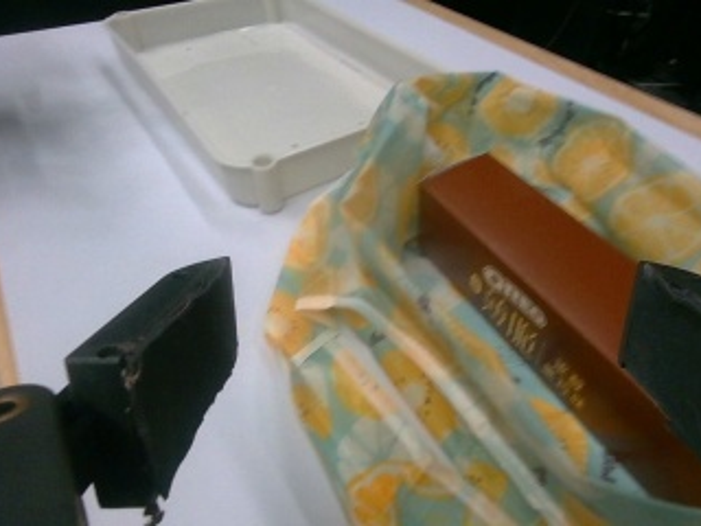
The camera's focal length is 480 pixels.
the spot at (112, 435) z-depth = 6.6cm
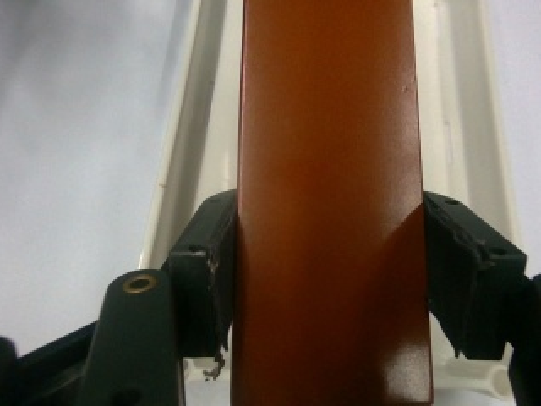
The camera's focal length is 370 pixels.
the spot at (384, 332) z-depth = 7.5cm
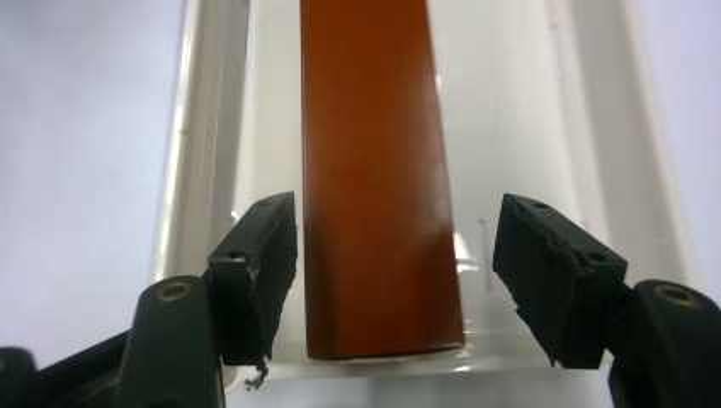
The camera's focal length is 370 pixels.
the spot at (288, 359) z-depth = 15.0cm
